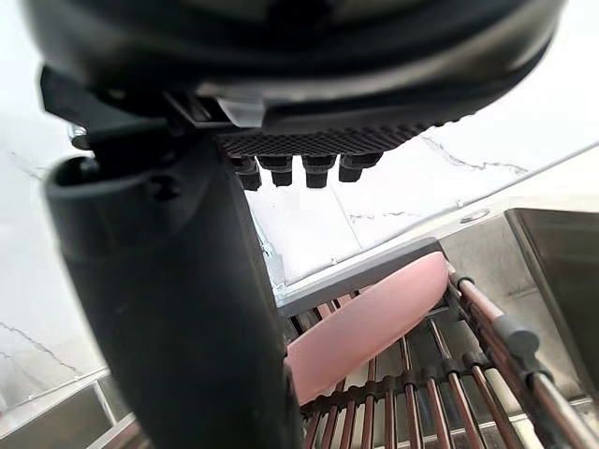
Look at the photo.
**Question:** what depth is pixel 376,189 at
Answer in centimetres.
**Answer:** 44.0

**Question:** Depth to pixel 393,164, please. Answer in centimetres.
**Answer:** 42.8

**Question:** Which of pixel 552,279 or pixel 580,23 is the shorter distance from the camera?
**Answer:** pixel 552,279

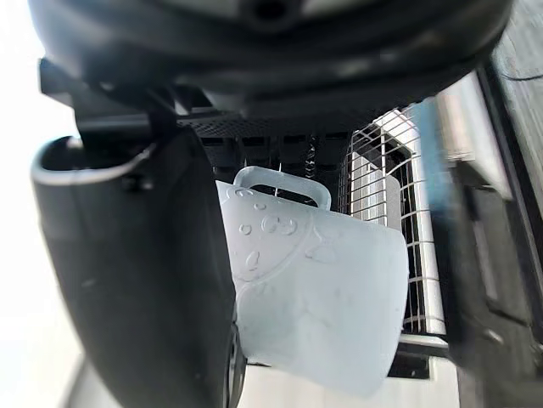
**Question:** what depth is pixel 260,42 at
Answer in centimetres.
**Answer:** 4.2

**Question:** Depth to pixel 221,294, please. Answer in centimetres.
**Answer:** 6.5

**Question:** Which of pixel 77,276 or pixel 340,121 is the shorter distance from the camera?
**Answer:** pixel 77,276

